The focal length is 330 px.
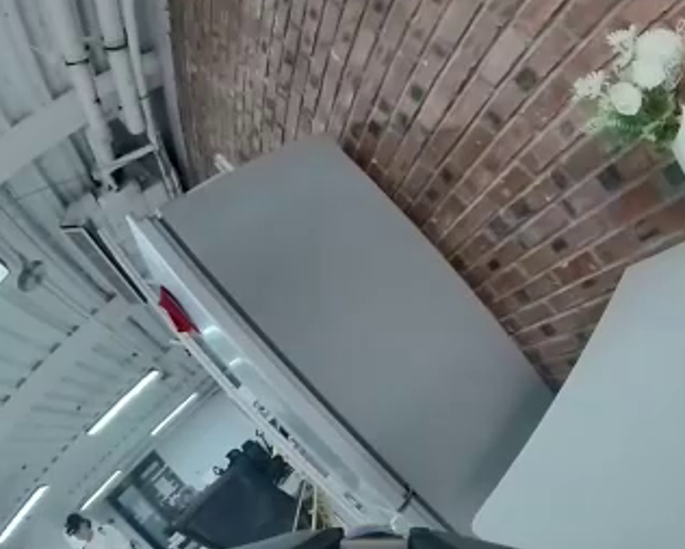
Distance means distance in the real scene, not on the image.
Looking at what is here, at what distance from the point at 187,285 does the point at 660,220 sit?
0.92 metres

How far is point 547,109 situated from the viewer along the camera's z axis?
1.863ft

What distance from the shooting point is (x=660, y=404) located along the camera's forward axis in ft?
0.78

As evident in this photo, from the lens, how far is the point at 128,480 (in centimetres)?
337.6

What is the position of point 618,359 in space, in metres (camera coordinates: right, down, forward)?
(0.382, 0.093, 0.359)

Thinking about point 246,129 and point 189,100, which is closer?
point 246,129

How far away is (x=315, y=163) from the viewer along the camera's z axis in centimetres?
90.3

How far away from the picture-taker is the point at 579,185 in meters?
0.58

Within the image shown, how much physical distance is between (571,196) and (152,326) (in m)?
4.29

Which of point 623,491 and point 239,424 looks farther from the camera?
point 239,424

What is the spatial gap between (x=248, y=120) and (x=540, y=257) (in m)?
1.20

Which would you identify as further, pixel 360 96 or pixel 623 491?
pixel 360 96

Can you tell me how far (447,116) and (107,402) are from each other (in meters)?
4.86

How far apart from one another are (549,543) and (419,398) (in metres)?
0.49

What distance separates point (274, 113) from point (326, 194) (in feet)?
1.84

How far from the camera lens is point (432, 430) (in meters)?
0.65

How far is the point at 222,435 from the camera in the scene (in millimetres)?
3745

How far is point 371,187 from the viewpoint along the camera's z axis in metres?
0.92

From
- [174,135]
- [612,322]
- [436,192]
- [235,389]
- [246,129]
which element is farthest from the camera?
[174,135]

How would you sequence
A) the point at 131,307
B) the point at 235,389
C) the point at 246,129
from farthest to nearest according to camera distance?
the point at 131,307 > the point at 246,129 > the point at 235,389

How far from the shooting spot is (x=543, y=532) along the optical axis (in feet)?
0.70

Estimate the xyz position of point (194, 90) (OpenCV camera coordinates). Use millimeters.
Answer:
(-706, -913, 1554)

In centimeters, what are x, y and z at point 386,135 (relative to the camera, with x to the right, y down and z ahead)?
(11.3, -37.8, 90.9)
